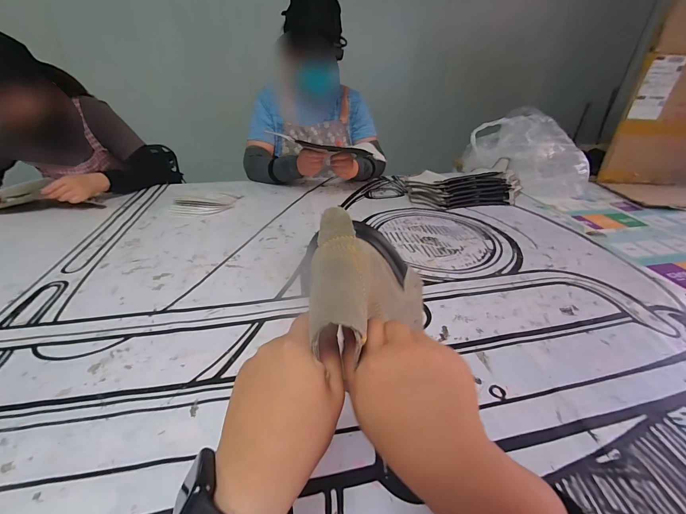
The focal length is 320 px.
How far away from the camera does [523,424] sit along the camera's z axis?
0.392 m

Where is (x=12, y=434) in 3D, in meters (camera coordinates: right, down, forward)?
(-0.388, 0.208, 0.370)

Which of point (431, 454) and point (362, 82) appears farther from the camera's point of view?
point (362, 82)

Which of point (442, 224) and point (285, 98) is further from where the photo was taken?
point (285, 98)

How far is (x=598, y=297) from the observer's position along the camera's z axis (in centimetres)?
58.4

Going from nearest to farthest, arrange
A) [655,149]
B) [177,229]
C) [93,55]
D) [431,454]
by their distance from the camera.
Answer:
[431,454] → [177,229] → [655,149] → [93,55]

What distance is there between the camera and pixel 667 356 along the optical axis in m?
0.475

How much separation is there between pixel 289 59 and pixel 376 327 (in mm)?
1058

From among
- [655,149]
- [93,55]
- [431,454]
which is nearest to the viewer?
[431,454]

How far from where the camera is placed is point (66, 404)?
16.11 inches

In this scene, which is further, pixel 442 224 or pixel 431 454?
pixel 442 224

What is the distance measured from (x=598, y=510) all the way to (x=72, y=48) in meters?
2.617

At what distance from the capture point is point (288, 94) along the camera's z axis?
1.073m

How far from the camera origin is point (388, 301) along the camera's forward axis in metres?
0.283

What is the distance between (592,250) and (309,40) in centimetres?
96.3

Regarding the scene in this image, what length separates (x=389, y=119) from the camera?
2.273m

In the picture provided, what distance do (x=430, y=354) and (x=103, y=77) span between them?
97.72 inches

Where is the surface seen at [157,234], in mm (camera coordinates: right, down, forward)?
(-468, -58, 795)

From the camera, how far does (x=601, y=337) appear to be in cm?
51.0

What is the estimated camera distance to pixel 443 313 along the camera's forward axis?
21.82 inches

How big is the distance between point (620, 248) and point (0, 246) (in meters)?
1.482

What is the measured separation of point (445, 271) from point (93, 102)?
1192 millimetres

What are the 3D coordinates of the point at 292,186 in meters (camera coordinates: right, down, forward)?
(-0.172, -0.238, 1.070)
